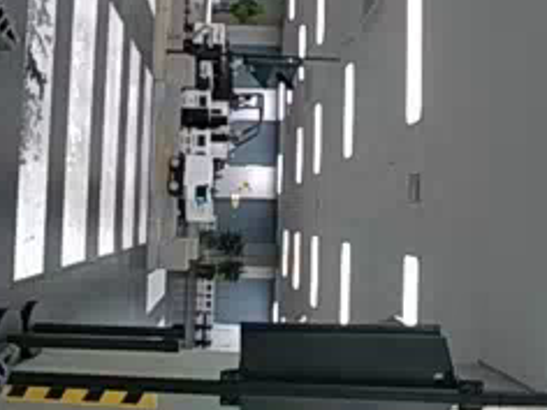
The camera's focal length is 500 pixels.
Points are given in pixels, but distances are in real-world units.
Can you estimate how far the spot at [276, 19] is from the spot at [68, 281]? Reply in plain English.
The Euclidean distance from the spot at [68, 281] to the spot at [276, 19] measures 10.74 m.
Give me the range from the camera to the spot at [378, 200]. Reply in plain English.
Relative to the camera, the spot at [378, 200] sits at a depth of 5.57 m.
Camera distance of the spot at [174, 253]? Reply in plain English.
Measured from the camera, the spot at [174, 253] is 7.19 m away.
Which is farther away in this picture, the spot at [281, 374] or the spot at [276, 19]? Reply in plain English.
Measured from the camera, the farther of the spot at [281, 374] and the spot at [276, 19] is the spot at [276, 19].
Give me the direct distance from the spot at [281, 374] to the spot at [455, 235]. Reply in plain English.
Measured in 3D, the distance from the spot at [281, 374] to the spot at [455, 235] is 2.46 m.
